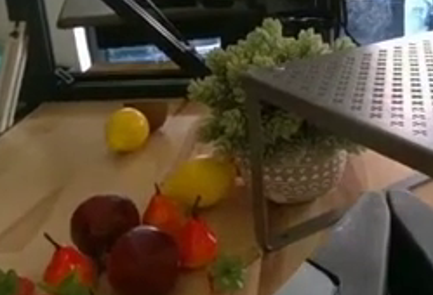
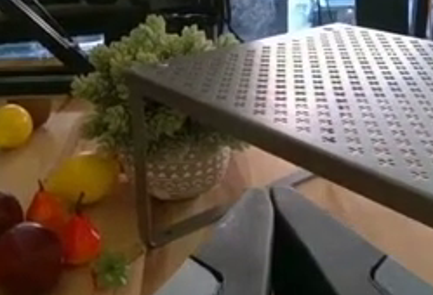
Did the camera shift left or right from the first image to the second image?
right
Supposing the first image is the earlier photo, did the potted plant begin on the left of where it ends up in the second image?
no
